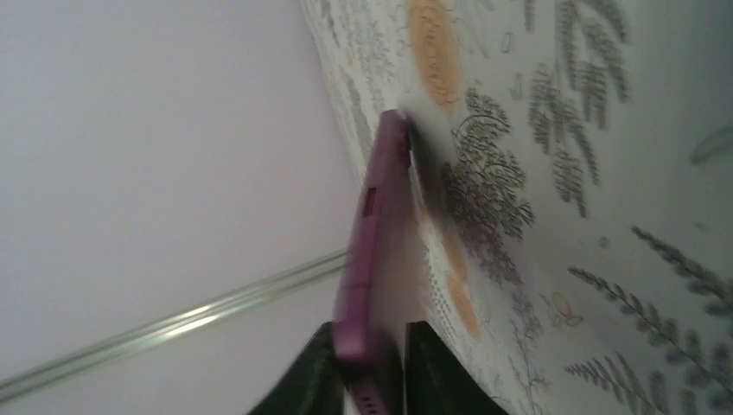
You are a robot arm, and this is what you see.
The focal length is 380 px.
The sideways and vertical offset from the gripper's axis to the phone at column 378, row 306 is 0.1 centimetres to the right and 1.5 centimetres up.
